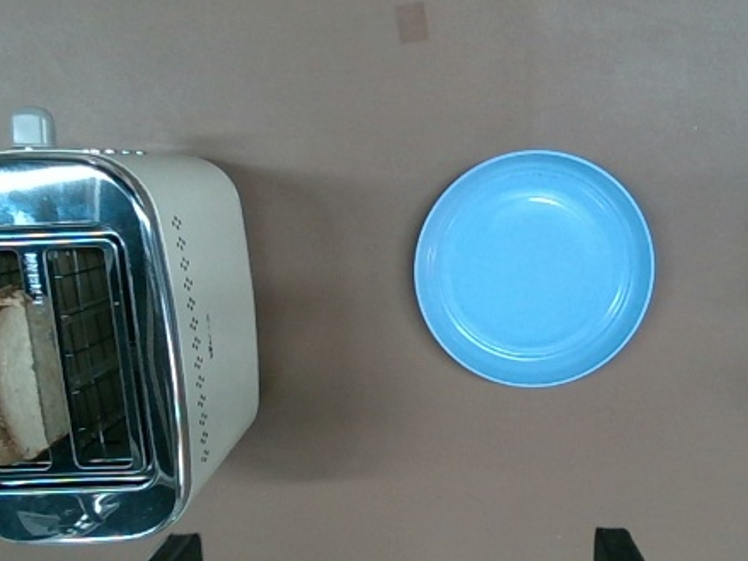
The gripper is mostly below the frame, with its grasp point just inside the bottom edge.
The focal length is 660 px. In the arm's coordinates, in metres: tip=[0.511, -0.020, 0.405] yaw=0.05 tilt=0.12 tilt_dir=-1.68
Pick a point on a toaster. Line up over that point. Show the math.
Toaster: at (123, 242)
Going straight down, the gripper lands at: (442, 268)
Error right in the picture ≈ -0.183 m
Error up in the picture ≈ 0.047 m
Picture right, in the arm's axes = (cos(yaw), sin(yaw)) = (cos(0.05), sin(0.05)) = (0.999, 0.050)
Picture up, in the arm's axes = (-sin(yaw), cos(yaw)) = (-0.050, 0.999)
Move = error right × picture right + error up × picture up = -0.183 × (0.999, 0.050) + 0.047 × (-0.050, 0.999) = (-0.185, 0.038) m
Goal = tip + move = (0.511, -0.020) + (-0.185, 0.038) = (0.326, 0.018) m
Distance to move = √((-0.185)² + 0.038²) = 0.189 m
Lined up before moving (within 0.02 m)? 0.189 ≥ 0.02, so no
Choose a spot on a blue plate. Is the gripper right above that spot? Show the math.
Blue plate: at (535, 256)
Going straight down, the gripper lands at: (442, 268)
Error right in the picture ≈ 0.080 m
Error up in the picture ≈ 0.008 m
Picture right, in the arm's axes = (cos(yaw), sin(yaw)) = (cos(0.05), sin(0.05)) = (0.999, 0.050)
Picture up, in the arm's axes = (-sin(yaw), cos(yaw)) = (-0.050, 0.999)
Move = error right × picture right + error up × picture up = 0.080 × (0.999, 0.050) + 0.008 × (-0.050, 0.999) = (0.080, 0.012) m
Goal = tip + move = (0.511, -0.020) + (0.080, 0.012) = (0.591, -0.008) m
Distance to move = √(0.080² + 0.012²) = 0.081 m
Lined up (within 0.02 m)? 0.081 ≥ 0.02, so no
